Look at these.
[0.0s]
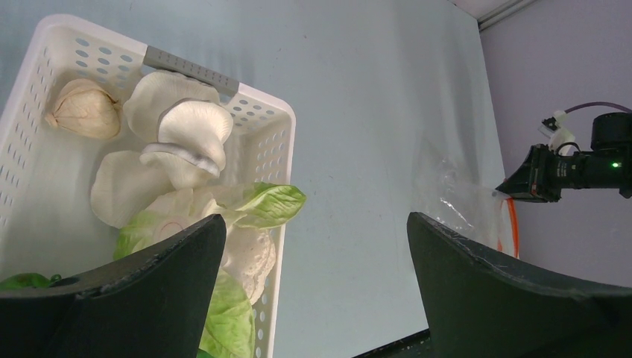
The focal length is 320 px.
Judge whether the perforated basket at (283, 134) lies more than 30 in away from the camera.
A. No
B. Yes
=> A
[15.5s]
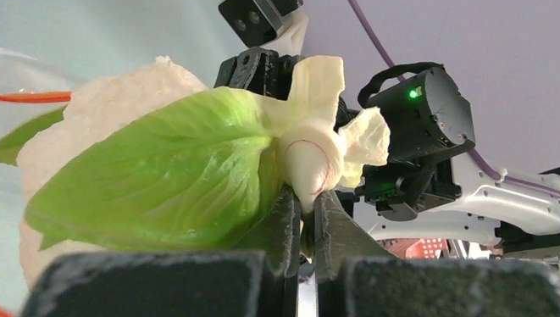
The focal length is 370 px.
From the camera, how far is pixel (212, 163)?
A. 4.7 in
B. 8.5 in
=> A
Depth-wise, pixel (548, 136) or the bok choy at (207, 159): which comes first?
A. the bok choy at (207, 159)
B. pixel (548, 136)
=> A
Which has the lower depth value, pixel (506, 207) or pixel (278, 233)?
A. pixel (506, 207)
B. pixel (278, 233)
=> B
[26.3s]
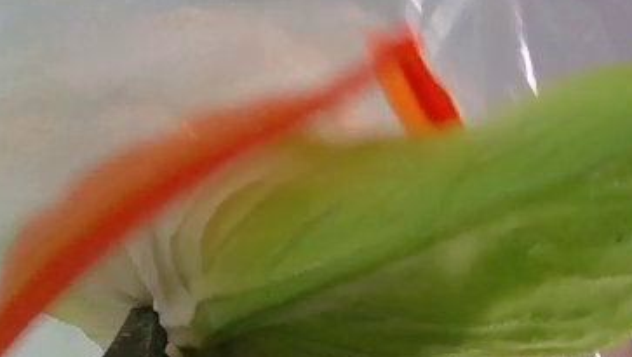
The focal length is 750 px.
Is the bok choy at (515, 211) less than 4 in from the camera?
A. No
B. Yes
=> B
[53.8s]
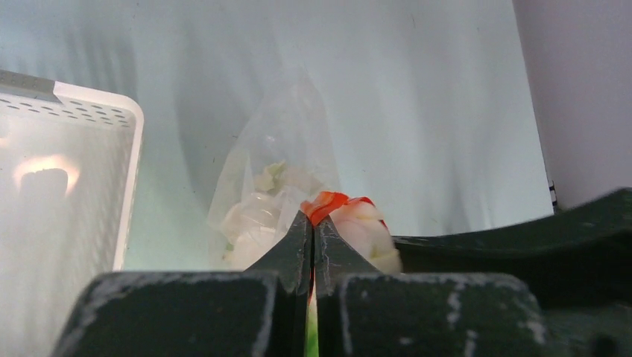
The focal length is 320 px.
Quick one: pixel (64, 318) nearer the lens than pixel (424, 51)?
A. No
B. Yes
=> B
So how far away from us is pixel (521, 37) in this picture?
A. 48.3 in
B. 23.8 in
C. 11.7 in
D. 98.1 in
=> B
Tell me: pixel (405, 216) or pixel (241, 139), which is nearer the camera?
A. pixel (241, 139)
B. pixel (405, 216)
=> A
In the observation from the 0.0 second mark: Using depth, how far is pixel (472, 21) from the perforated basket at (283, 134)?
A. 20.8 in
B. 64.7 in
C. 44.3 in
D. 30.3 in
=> D
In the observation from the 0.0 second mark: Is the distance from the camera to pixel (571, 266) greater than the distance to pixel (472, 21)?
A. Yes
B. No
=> B
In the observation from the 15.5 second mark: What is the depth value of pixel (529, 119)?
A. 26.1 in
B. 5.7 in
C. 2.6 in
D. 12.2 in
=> A
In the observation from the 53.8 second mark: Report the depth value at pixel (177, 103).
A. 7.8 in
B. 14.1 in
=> B
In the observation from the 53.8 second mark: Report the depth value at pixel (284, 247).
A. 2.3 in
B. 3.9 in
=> B
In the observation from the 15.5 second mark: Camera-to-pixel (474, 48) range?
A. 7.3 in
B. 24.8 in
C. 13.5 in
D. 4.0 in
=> B
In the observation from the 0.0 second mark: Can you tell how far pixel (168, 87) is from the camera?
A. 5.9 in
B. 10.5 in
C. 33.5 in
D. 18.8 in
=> B
